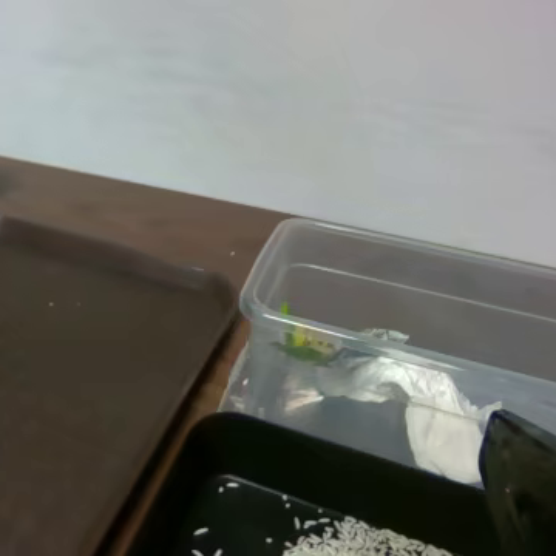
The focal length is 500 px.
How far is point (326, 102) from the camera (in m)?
0.547
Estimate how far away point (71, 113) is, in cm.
63.9
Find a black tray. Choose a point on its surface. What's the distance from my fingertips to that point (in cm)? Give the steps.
Where the fingertips would meet: at (223, 460), depth ≈ 9.5 cm
Black tray: at (247, 462), depth ≈ 27.9 cm
Ahead = object depth - fingertip depth = 27.9 - 9.5 = 18.4 cm
Right of the fingertips ≈ 1.3 cm
Down from the fingertips ≈ 6.9 cm
Distance = sqrt(ahead^2 + right^2 + down^2) = sqrt(18.4^2 + 1.3^2 + 6.9^2) = 19.7 cm
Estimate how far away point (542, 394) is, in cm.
30.4
